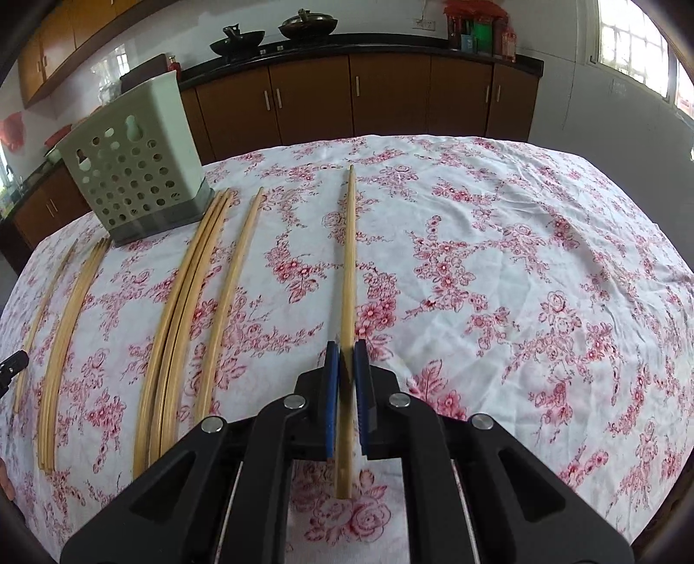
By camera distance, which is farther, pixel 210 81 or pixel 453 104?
pixel 453 104

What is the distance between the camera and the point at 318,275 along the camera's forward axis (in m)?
0.16

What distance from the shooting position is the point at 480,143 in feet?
1.01

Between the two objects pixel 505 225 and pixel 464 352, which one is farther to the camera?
pixel 505 225

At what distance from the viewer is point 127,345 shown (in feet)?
0.43

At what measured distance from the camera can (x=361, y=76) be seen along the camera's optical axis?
3.198 feet

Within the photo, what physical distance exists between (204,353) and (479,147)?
1.251 ft

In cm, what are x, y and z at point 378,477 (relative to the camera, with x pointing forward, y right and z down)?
(8.8, 1.3, 8.1)

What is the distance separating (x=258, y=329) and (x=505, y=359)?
0.434 feet

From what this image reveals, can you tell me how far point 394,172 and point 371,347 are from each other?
0.18m

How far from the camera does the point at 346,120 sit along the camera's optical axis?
114.8 cm

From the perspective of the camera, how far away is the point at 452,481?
0.136 feet

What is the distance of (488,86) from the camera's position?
3.266ft

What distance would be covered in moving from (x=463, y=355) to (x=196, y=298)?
160 mm

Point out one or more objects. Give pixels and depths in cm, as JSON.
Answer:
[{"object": "table", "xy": [520, 260], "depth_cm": 15.9}]

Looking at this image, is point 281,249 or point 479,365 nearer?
point 479,365

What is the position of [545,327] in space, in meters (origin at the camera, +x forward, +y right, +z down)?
(0.123, 0.116, 0.027)

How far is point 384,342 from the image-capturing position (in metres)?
0.13
